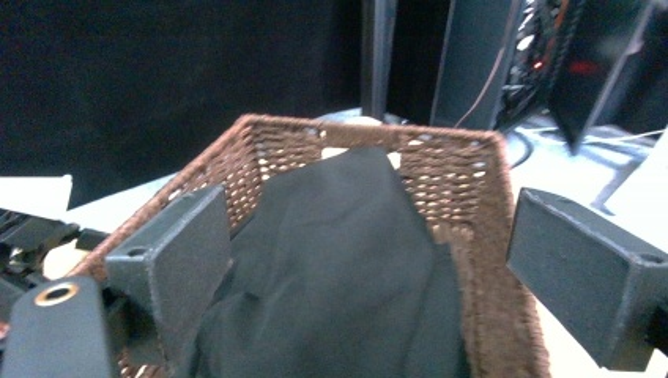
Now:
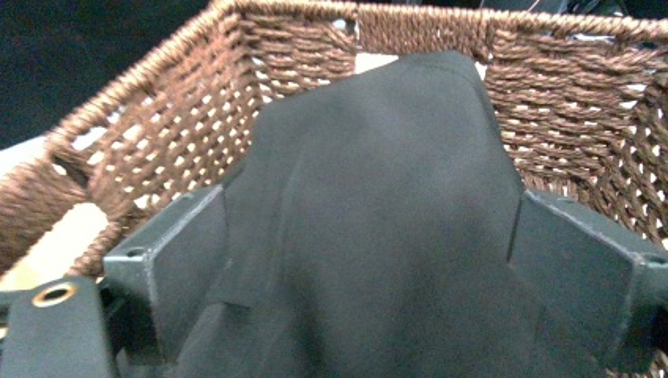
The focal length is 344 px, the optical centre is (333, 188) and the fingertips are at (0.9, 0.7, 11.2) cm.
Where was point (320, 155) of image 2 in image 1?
[300, 205]
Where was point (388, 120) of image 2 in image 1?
[339, 184]
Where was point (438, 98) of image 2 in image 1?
[367, 172]
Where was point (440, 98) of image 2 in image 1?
[368, 172]
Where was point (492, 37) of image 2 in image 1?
[397, 138]
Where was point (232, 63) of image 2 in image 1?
[246, 154]
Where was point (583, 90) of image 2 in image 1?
[454, 166]
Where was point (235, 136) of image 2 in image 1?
[244, 200]
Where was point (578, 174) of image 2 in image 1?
[469, 219]
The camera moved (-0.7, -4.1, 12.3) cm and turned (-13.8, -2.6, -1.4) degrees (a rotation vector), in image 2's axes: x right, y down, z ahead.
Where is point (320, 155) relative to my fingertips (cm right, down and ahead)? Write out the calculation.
Match in image 1: (300, 205)
Lens distortion: small
With the camera's turn undone = (300, 205) rotated by (13.8, 2.6, 1.4) degrees = (316, 121)
Disparity in y = 121 - 155 = -34 px
Pixels from centre = 121 - 188 = -67 px
Depth = (focal length × move down - pixels from centre × move ahead) / disparity = (344 × (-4.1) - (-67) × 12.3) / (-34) = (-1410.4 - (-824.1)) / (-34) = -586.3 / (-34) = 17.2 cm
Right of the camera = (x - centre x) × depth / focal length = (320 - 333) × 17.2 / 344 = -0.7 cm
Down from the camera = (y - centre y) × depth / focal length = (155 - 188) × 17.2 / 344 = -1.7 cm
From the fingertips = (right, down, depth) - fingertips = (-0.7, -1.7, 17.2) - (0.9, 0.7, 11.2) = (-1.6, -2.4, 6.0) cm
Would the fingertips close on that exact spot? no
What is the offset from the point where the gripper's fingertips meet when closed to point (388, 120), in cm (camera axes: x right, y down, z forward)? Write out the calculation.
Match in image 1: (339, 184)
Lens distortion: small
With the camera's turn undone = (339, 184) rotated by (13.8, 2.6, 1.4) degrees = (356, 100)
Disparity in x = 356 - 388 = -32 px
Pixels from centre = 356 - 333 = 23 px
Depth = (focal length × move right - pixels from centre × move ahead) / disparity = (344 × (-0.7) - 23 × 12.3) / (-32) = (-240.8 - 282.9) / (-32) = -523.7 / (-32) = 16.4 cm
Right of the camera = (x - centre x) × depth / focal length = (388 - 333) × 16.4 / 344 = 2.6 cm
Down from the camera = (y - centre y) × depth / focal length = (120 - 188) × 16.4 / 344 = -3.2 cm
From the fingertips = (right, down, depth) - fingertips = (2.6, -3.2, 16.4) - (0.9, 0.7, 11.2) = (1.7, -3.9, 5.2) cm
Would the fingertips close on that exact spot? no
